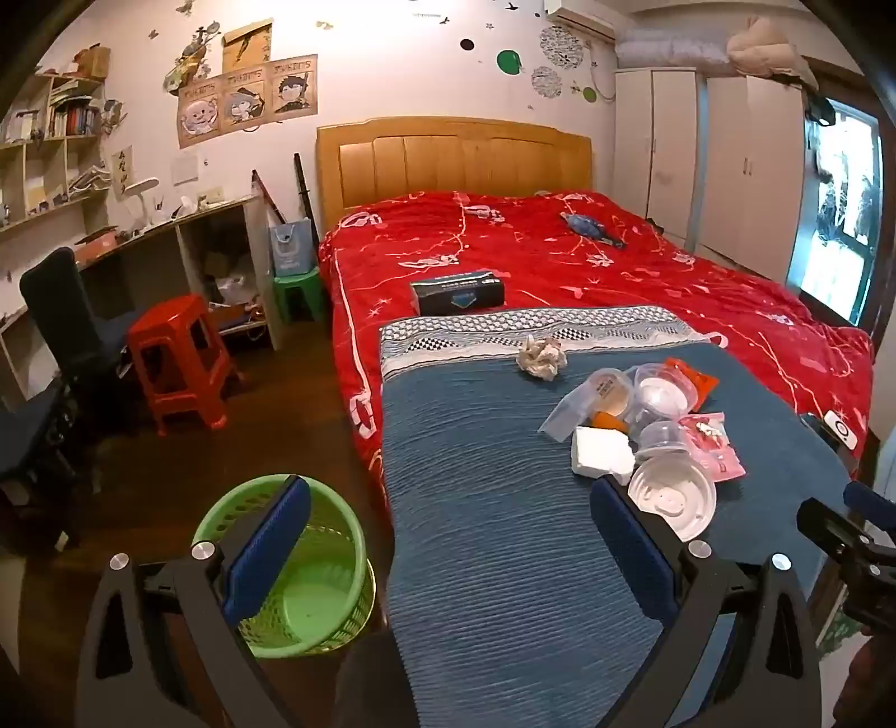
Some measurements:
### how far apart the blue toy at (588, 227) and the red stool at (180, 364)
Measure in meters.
The distance is about 1.749 meters.

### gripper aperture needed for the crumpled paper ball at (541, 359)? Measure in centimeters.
About 6.7 centimeters across.

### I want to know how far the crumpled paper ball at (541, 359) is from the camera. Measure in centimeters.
That's 45.1 centimeters.

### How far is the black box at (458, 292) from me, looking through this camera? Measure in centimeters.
Close to 64.2 centimeters.

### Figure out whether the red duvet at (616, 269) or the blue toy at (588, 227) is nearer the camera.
I'd say the red duvet.

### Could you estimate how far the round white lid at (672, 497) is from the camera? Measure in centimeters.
The depth is 27.2 centimeters.

